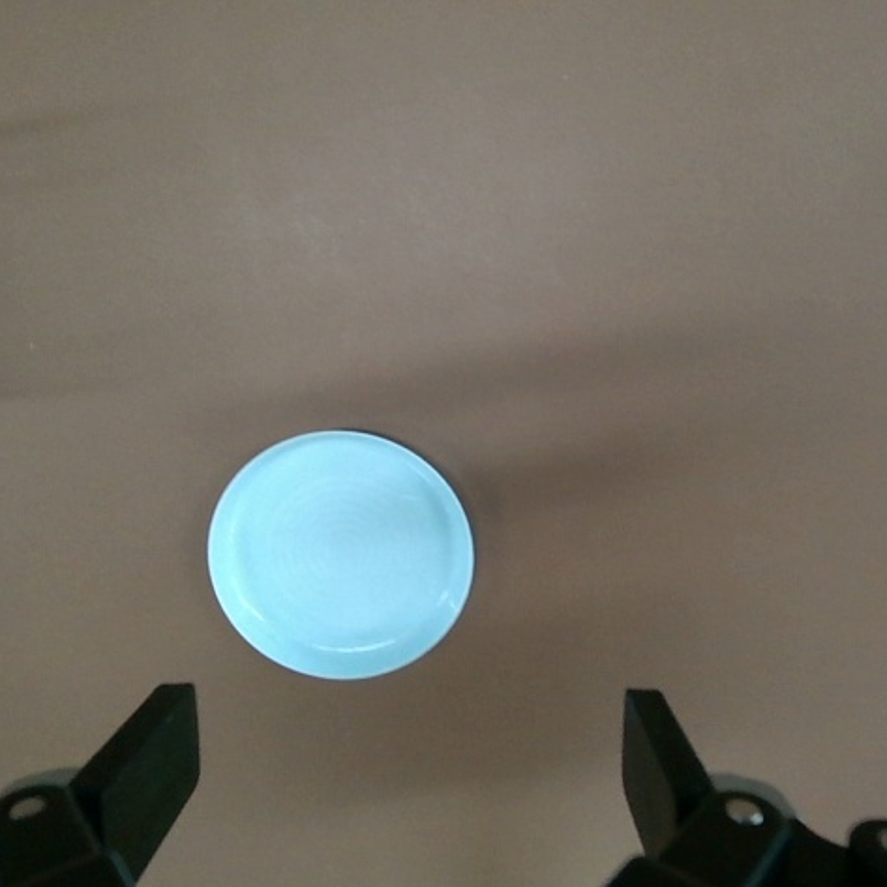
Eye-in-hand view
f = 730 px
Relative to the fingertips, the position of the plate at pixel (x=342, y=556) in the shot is higher.
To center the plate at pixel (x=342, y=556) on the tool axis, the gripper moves 3.0 in to the left and 2.5 in down.
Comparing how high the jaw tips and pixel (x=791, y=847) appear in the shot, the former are higher.
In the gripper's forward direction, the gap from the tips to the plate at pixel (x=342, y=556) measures 14.1 in.
